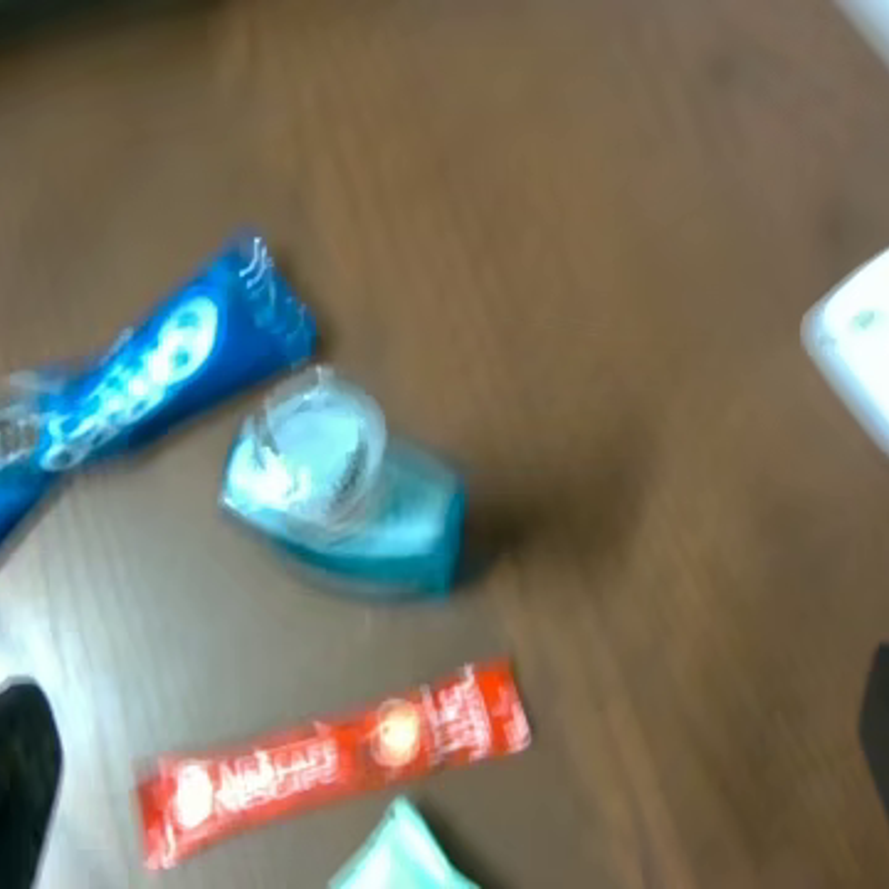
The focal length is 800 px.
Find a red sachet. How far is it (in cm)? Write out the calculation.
Location: (453, 724)
Edge pixels: (142, 820), (517, 695)
Size in the image = sqrt((517 - 142)^2 + (820 - 695)^2) = 395 px
True size ≈ 16.0 cm
Depth = focal length * true size / size in the image = 800 * 16.0 / 395 = 32.4 cm
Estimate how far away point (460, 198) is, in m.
0.411
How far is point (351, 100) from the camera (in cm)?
42.8
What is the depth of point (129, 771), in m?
0.326
